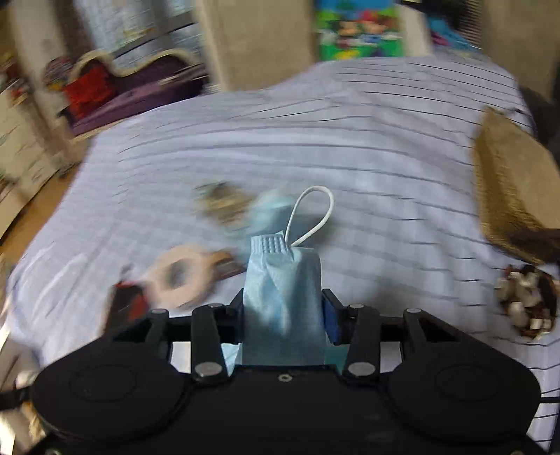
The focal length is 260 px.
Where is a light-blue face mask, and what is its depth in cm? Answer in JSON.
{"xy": [284, 330], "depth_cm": 10.8}
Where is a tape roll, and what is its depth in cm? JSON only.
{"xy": [179, 278], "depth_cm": 31.1}
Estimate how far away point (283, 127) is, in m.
0.417
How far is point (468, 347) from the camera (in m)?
0.055
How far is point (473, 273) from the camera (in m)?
0.265
